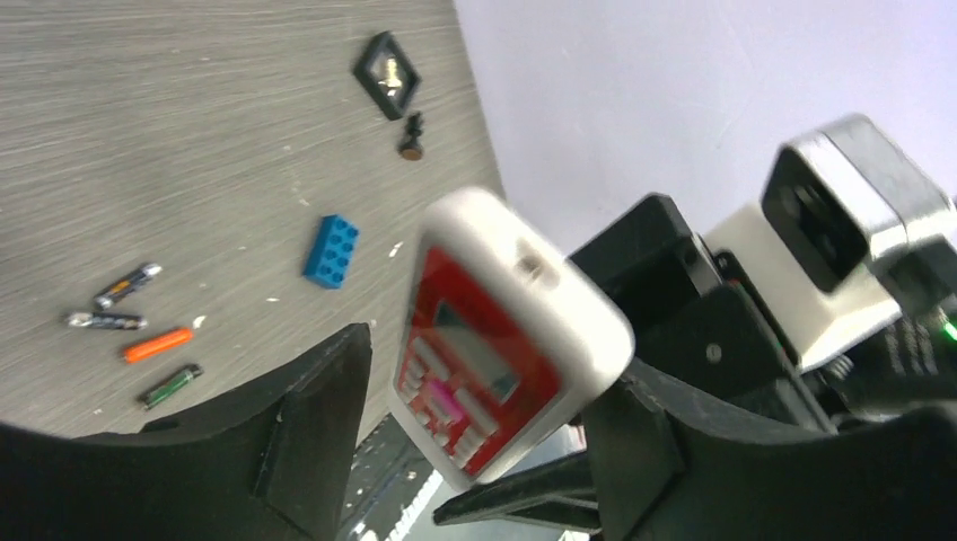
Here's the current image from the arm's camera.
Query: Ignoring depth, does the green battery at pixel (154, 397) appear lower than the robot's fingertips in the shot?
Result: Yes
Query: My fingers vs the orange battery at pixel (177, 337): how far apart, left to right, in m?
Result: Left: 0.210 m
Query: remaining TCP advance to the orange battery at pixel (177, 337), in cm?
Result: 10.4 cm
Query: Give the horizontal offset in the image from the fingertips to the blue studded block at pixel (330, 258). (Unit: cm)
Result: Left: 13.3 cm
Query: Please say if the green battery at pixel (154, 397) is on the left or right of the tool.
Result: Left
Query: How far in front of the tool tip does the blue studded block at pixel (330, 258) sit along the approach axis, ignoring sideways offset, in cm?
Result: 21.8 cm
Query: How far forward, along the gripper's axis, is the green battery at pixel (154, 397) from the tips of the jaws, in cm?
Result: 6.4 cm
